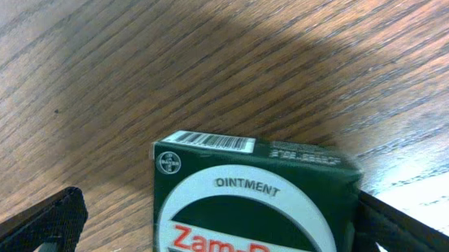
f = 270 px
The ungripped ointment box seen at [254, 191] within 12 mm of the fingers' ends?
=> No
